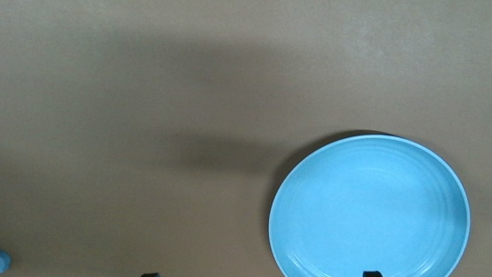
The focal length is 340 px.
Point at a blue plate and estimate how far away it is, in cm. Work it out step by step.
Pixel: (372, 203)
Endpoints: (269, 237), (468, 207)
Size in the image = sqrt((468 - 269)**2 + (237 - 207)**2) = 201 px
Actual size ~ 19.4 cm
Depth = focal length * actual size / size in the image = 340 * 19.4 / 201 = 32.8 cm
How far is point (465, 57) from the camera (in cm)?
30.9
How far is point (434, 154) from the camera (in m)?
0.31
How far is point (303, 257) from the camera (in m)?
0.37
